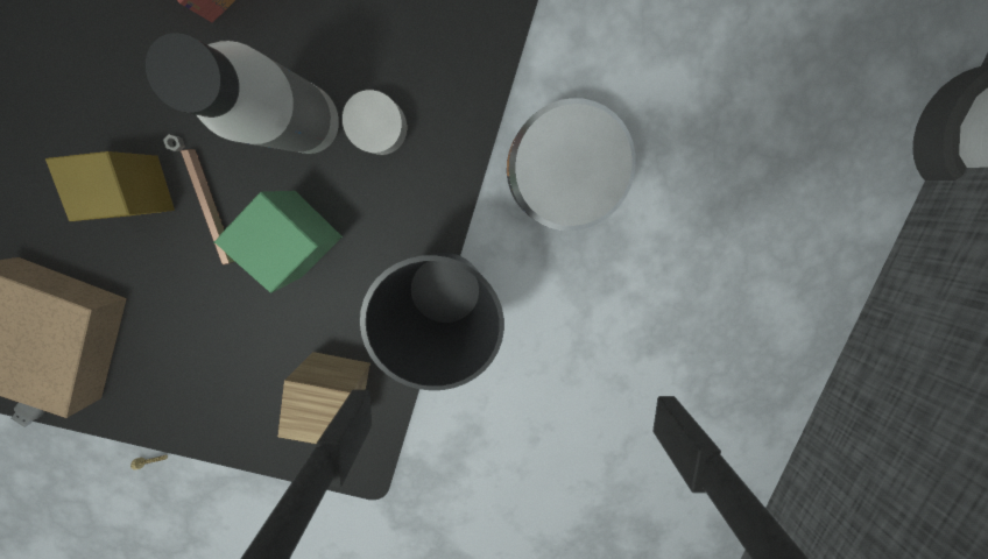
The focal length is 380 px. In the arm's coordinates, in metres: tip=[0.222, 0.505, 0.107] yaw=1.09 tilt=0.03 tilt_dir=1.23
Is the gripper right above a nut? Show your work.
Nut: pixel (170, 144)
Where the gripper would land: (502, 331)
Error right in the picture ≈ -0.232 m
Error up in the picture ≈ 0.105 m
Picture right, in the arm's axes = (cos(yaw), sin(yaw)) = (cos(1.09), sin(1.09)) = (0.462, 0.887)
Picture up, in the arm's axes = (-sin(yaw), cos(yaw)) = (-0.887, 0.462)
Move = error right · picture right + error up · picture up = -0.232 · (0.462, 0.887) + 0.105 · (-0.887, 0.462) = (-0.200, -0.157) m
New position = tip + move = (0.222, 0.505) + (-0.200, -0.157) = (0.022, 0.348) m
Length of the move = √((-0.200)² + (-0.157)²) = 0.254 m
Lined up (within 0.02 m)? 0.254 ≥ 0.02, so no
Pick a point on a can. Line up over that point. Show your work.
Can: pixel (571, 164)
Where the gripper would land: (502, 331)
Error right in the picture ≈ 0.045 m
Error up in the picture ≈ 0.098 m
Picture right, in the arm's axes = (cos(yaw), sin(yaw)) = (cos(1.09), sin(1.09)) = (0.462, 0.887)
Picture up, in the arm's axes = (-sin(yaw), cos(yaw)) = (-0.887, 0.462)
Move = error right · picture right + error up · picture up = 0.045 · (0.462, 0.887) + 0.098 · (-0.887, 0.462) = (-0.066, 0.085) m
New position = tip + move = (0.222, 0.505) + (-0.066, 0.085) = (0.156, 0.590) m
Length of the move = √((-0.066)² + 0.085²) = 0.108 m
Lined up before the move (within 0.02 m)? 0.108 ≥ 0.02, so no
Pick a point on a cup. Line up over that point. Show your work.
Cup: pixel (432, 322)
Where the gripper would land: (502, 331)
Error right in the picture ≈ -0.050 m
Error up in the picture ≈ -0.023 m (as if seen from straight overhead; perspective puts the point's pixel above the landing spot)
Picture right, in the arm's axes = (cos(yaw), sin(yaw)) = (cos(1.09), sin(1.09)) = (0.462, 0.887)
Picture up, in the arm's axes = (-sin(yaw), cos(yaw)) = (-0.887, 0.462)
Move = error right · picture right + error up · picture up = -0.050 · (0.462, 0.887) + (-0.023) · (-0.887, 0.462) = (-0.003, -0.055) m
New position = tip + move = (0.222, 0.505) + (-0.003, -0.055) = (0.219, 0.450) m
Length of the move = √((-0.003)² + (-0.055)²) = 0.055 m
Lined up before the move (within 0.02 m)? 0.055 ≥ 0.02, so no
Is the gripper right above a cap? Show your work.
Cap: pixel (374, 122)
Where the gripper would land: (502, 331)
Error right in the picture ≈ -0.086 m
Error up in the picture ≈ 0.121 m
Picture right, in the arm's axes = (cos(yaw), sin(yaw)) = (cos(1.09), sin(1.09)) = (0.462, 0.887)
Picture up, in the arm's axes = (-sin(yaw), cos(yaw)) = (-0.887, 0.462)
Move = error right · picture right + error up · picture up = -0.086 · (0.462, 0.887) + 0.121 · (-0.887, 0.462) = (-0.147, -0.020) m
New position = tip + move = (0.222, 0.505) + (-0.147, -0.020) = (0.075, 0.485) m
Length of the move = √((-0.147)² + (-0.020)²) = 0.148 m
Lined up (within 0.02 m)? 0.148 ≥ 0.02, so no
